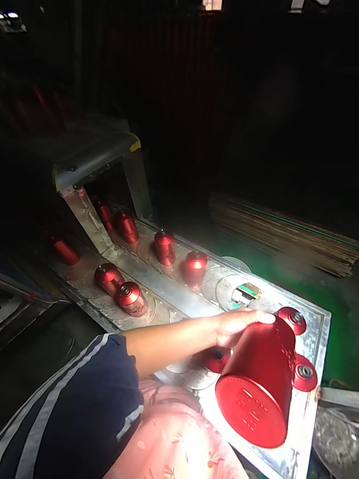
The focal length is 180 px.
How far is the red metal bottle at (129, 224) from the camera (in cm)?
88.8
